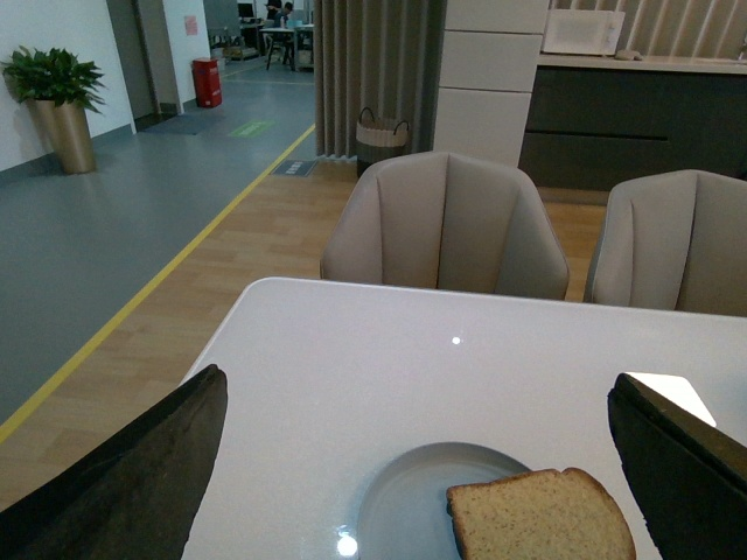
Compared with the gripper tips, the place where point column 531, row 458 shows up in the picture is lower.
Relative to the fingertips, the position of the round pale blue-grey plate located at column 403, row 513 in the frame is lower.
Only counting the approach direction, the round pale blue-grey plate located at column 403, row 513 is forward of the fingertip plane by 20 cm.
